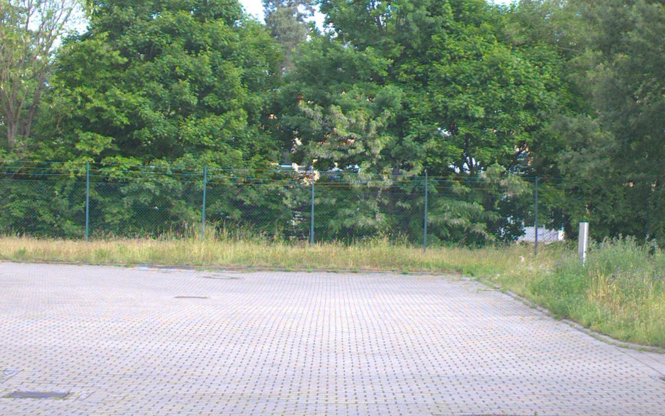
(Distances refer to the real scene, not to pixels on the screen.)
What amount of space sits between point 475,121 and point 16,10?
51.9 ft

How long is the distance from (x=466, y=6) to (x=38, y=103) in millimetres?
15172

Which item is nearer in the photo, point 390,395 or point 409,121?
point 390,395

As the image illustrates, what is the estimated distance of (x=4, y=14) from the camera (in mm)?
59458

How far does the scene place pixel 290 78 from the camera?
206ft

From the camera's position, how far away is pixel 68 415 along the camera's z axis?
43.5 ft

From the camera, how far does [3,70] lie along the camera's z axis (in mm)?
57963

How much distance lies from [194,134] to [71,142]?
4.52 meters

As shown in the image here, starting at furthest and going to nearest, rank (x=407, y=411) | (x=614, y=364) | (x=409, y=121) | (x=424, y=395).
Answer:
1. (x=409, y=121)
2. (x=614, y=364)
3. (x=424, y=395)
4. (x=407, y=411)

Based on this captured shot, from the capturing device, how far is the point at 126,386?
15624 millimetres

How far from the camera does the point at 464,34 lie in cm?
5982

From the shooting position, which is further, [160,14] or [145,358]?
[160,14]

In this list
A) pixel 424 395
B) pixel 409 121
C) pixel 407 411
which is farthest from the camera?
pixel 409 121

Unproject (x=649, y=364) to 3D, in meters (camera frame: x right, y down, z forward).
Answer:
(3.26, 1.60, 17.78)

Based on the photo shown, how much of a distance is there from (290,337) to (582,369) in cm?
440

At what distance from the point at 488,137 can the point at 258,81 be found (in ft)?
31.8

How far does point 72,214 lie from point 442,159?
12.8 metres

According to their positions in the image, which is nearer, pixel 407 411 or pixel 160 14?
pixel 407 411

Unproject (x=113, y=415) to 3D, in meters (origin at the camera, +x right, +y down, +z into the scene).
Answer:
(-1.66, 1.57, 13.16)

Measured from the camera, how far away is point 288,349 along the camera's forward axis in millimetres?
19269

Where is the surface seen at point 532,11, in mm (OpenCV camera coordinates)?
(6963, -6767, 60190)

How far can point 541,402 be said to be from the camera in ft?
47.3

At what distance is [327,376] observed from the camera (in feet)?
54.1
